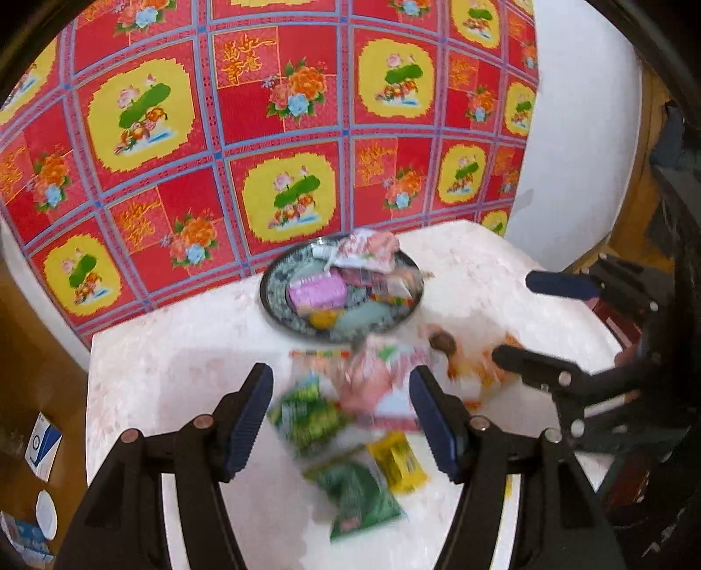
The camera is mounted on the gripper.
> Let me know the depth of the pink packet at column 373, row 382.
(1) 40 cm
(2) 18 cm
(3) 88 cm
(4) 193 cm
(2)
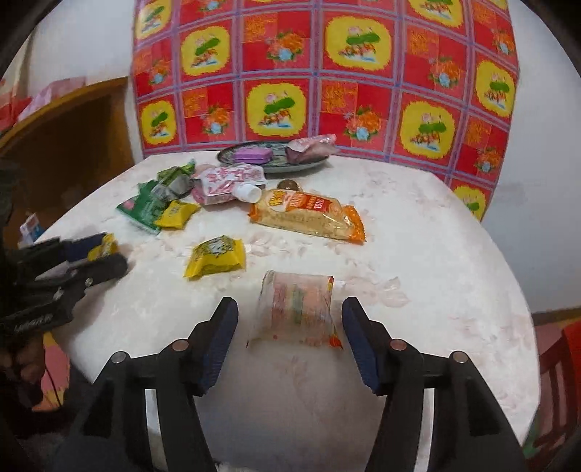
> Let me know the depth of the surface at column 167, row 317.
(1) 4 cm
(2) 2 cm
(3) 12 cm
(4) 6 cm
(3)
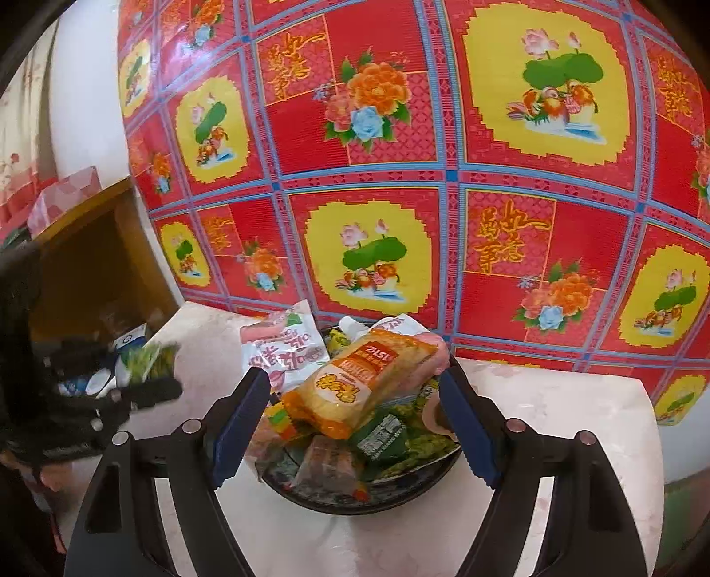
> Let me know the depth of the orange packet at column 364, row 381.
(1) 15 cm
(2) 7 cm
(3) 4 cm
(1)
